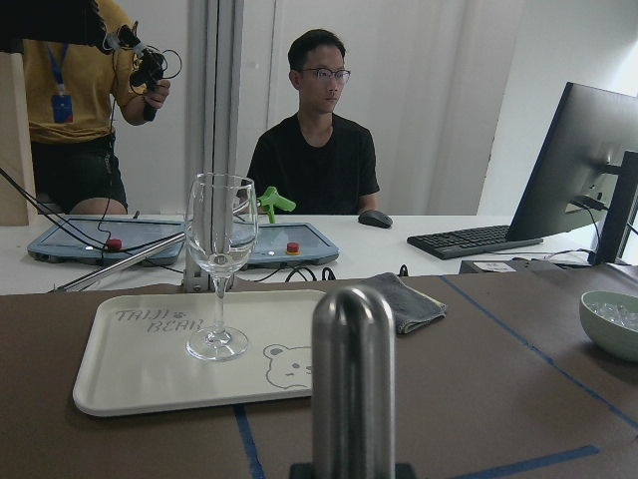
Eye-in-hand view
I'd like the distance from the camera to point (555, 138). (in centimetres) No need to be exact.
around 86cm

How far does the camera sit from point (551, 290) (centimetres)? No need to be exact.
around 81cm

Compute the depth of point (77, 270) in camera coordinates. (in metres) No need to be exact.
around 0.93m

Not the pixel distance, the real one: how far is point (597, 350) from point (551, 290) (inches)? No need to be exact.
around 8in

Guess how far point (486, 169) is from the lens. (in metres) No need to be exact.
around 2.27m

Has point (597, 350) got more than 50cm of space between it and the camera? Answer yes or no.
yes

